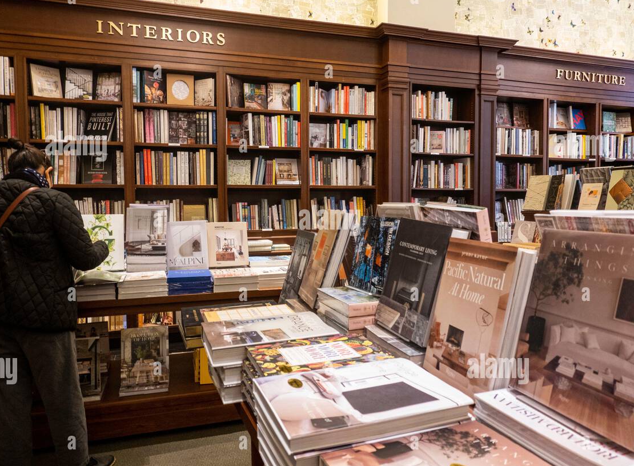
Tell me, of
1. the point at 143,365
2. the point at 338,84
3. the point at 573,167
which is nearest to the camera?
the point at 143,365

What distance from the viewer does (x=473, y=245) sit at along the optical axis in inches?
36.0

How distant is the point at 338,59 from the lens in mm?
4260

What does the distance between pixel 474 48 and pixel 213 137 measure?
270cm

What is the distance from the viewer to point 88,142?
3742 mm

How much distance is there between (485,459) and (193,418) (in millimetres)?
2186

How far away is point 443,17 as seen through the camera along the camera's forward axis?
14.8ft

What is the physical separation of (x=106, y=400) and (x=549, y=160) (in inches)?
187

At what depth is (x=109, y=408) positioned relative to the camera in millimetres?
2372

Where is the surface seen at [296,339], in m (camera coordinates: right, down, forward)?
(-0.05, 0.28, 1.19)

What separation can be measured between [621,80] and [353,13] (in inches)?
125

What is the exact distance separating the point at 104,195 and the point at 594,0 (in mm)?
5828

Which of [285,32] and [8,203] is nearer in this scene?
[8,203]

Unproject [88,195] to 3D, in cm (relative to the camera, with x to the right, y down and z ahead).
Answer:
(-193, -32, 392)

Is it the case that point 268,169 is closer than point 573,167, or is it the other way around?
point 268,169

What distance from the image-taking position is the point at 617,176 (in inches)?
73.0

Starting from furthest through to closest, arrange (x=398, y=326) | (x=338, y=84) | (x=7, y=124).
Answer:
(x=338, y=84) → (x=7, y=124) → (x=398, y=326)

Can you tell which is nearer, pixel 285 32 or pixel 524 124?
pixel 285 32

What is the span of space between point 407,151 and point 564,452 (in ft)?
13.0

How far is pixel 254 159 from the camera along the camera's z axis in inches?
166

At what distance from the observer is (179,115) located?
3.95m

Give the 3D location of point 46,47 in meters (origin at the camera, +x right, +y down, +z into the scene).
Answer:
(-2.05, -1.41, 3.57)

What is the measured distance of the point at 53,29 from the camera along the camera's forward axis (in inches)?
141
